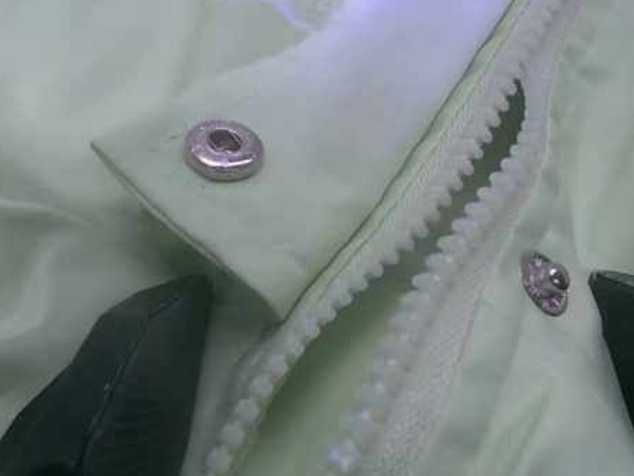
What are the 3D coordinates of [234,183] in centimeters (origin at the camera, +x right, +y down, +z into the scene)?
(-1.2, -0.8, 8.4)

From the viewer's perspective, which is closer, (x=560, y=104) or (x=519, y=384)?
(x=519, y=384)

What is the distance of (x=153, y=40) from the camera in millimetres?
115

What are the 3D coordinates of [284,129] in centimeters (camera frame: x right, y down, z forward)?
(-0.5, -1.8, 9.2)

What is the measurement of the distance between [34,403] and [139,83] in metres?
0.068

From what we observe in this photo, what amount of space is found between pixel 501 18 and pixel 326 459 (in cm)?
9.0

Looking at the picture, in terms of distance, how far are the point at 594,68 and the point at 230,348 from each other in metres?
0.096

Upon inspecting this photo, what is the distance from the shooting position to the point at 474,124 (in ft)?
0.305

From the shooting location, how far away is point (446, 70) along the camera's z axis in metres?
0.101

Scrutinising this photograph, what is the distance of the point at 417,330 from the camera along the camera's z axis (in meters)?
0.074

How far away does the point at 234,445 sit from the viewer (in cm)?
7.1

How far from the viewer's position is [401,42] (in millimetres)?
108

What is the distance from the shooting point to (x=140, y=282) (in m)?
0.090

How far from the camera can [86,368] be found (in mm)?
65

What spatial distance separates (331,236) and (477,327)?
0.025 meters

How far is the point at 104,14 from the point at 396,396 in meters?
0.098

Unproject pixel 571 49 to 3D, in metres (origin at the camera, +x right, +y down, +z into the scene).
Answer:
(0.054, -0.040, 0.116)

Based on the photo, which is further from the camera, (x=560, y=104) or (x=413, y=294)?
(x=560, y=104)

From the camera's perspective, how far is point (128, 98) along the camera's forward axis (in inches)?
4.22

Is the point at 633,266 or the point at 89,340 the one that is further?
the point at 633,266

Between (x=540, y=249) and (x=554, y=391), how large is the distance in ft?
0.081
